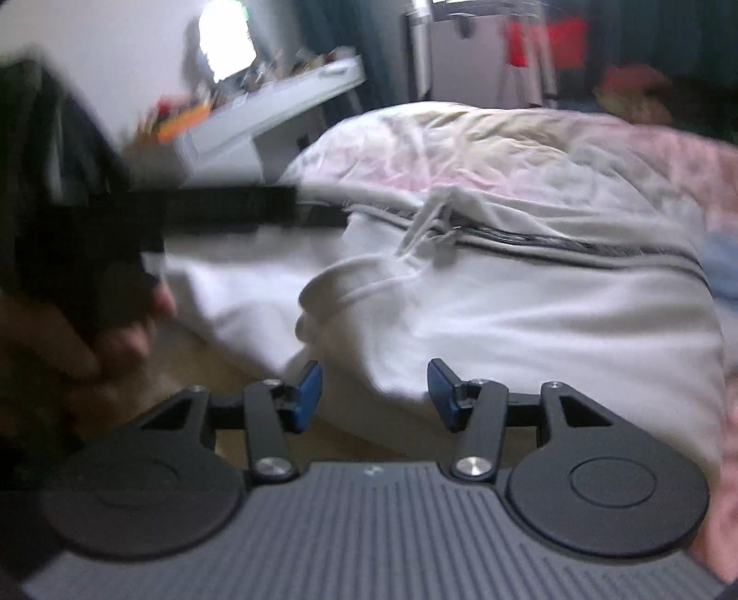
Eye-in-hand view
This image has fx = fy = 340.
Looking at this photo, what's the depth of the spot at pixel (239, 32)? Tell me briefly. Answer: Looking through the camera, the spot at pixel (239, 32) is about 145.8 centimetres away.
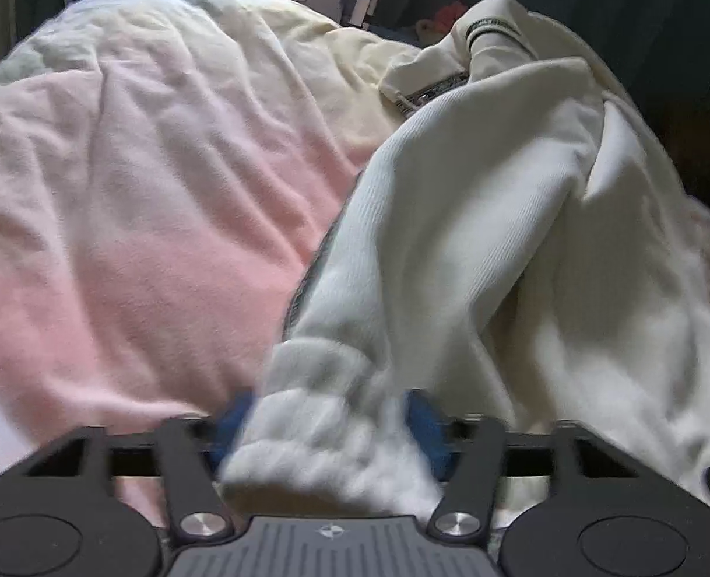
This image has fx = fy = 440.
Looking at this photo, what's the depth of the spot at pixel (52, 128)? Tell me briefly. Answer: Looking through the camera, the spot at pixel (52, 128) is about 21.6 centimetres away.
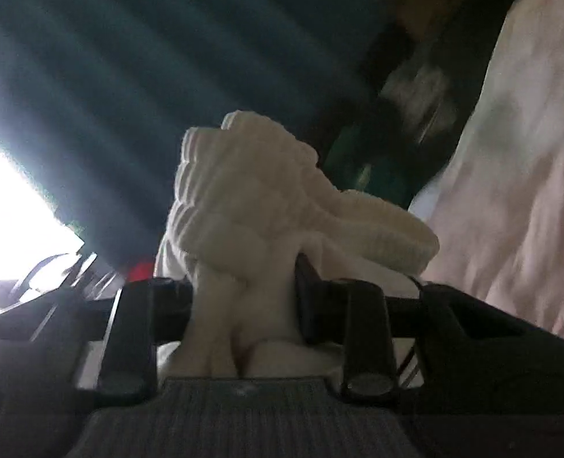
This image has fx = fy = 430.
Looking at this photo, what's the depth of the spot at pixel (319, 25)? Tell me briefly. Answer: Looking through the camera, the spot at pixel (319, 25) is about 142.5 centimetres away.
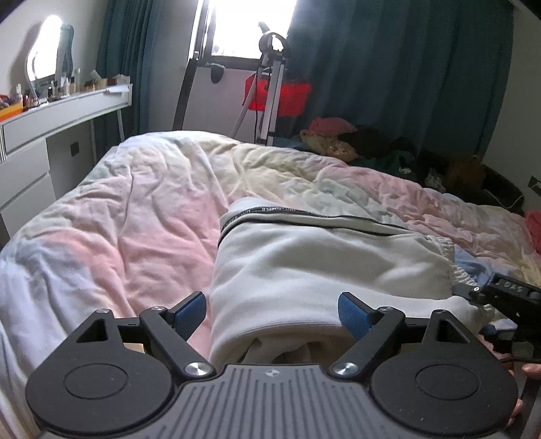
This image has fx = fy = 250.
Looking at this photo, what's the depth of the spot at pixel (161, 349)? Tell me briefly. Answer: Looking through the camera, the spot at pixel (161, 349) is about 6.8 centimetres away.
